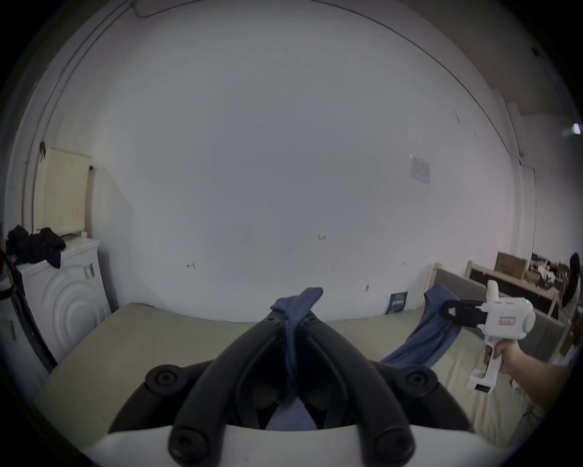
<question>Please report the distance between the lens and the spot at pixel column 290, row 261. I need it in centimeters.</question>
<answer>83.7 cm.</answer>
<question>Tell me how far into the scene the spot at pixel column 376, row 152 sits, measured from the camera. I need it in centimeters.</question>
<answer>83.5 cm.</answer>
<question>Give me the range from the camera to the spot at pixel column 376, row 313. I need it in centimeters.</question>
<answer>96.5 cm.</answer>
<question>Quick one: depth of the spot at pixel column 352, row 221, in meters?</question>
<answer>0.864 m.</answer>
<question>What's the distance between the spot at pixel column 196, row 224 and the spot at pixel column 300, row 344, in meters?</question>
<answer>0.821 m.</answer>
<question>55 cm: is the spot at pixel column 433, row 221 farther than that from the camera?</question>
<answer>Yes.</answer>
